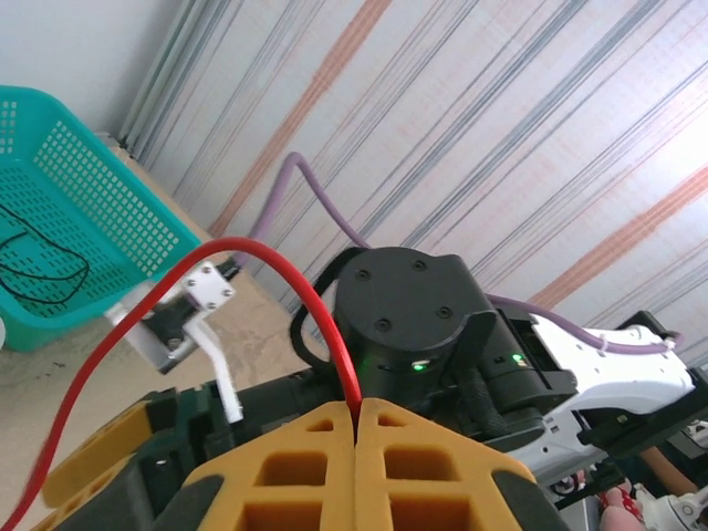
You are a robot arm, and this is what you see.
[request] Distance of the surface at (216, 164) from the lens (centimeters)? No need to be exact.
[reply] Roughly 84 centimeters.
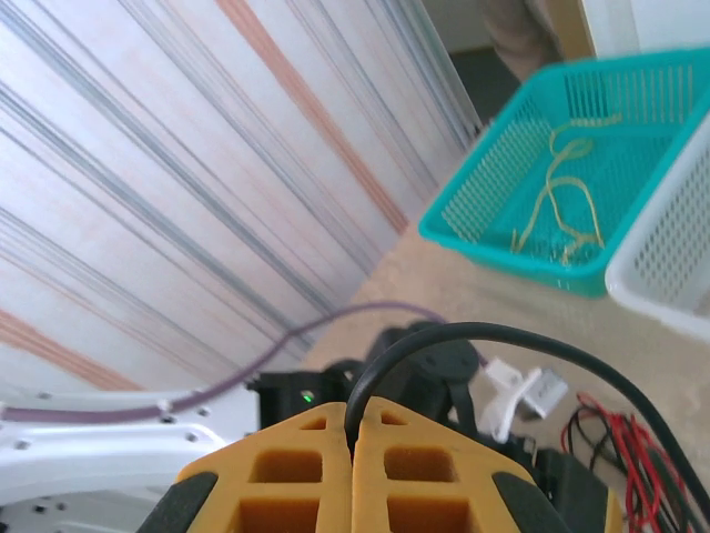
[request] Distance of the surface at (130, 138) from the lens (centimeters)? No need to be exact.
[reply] Roughly 59 centimeters.
